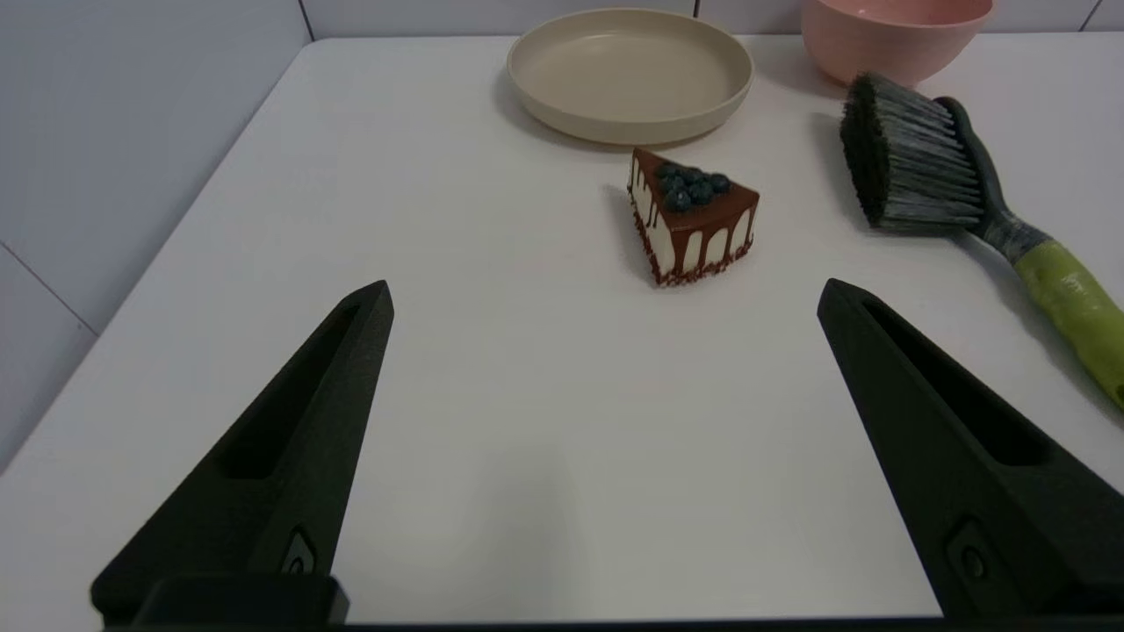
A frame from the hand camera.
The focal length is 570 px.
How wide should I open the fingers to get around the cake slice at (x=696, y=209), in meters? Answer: The width across the cake slice at (x=696, y=209) works out to 0.075 m.
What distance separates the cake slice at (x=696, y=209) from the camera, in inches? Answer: In camera coordinates, the cake slice at (x=696, y=209) has a depth of 12.8 in.
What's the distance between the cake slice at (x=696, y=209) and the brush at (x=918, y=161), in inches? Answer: The actual distance between the cake slice at (x=696, y=209) and the brush at (x=918, y=161) is close to 6.3 in.
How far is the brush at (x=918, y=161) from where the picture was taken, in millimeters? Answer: Along the camera's viewing axis, the brush at (x=918, y=161) is 362 mm out.
